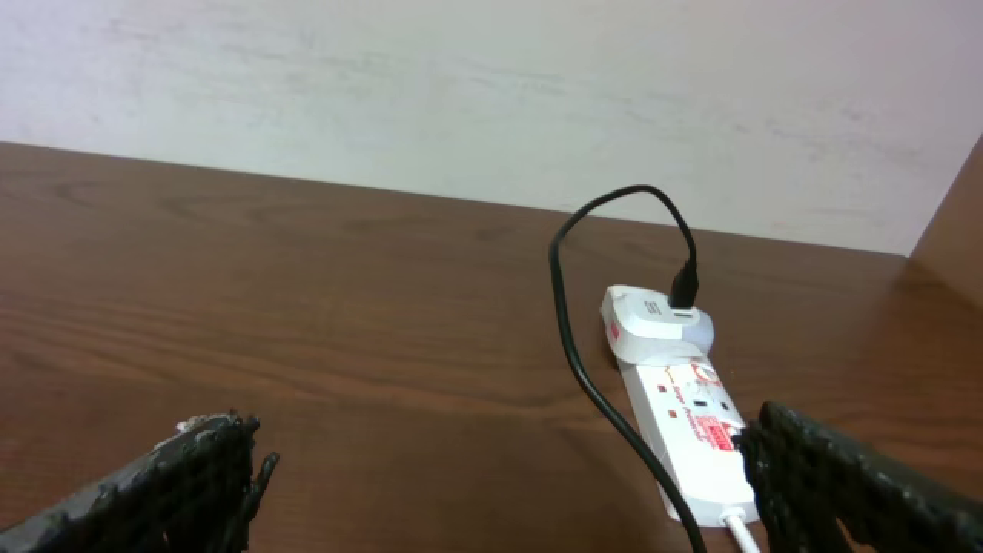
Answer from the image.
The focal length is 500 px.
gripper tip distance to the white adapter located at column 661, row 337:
11 in
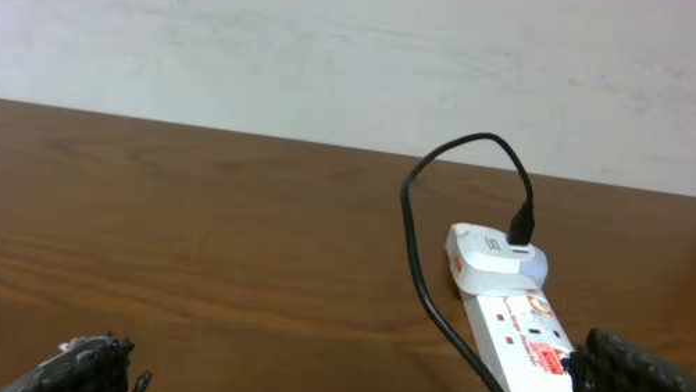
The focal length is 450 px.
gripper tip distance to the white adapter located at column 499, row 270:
11 in
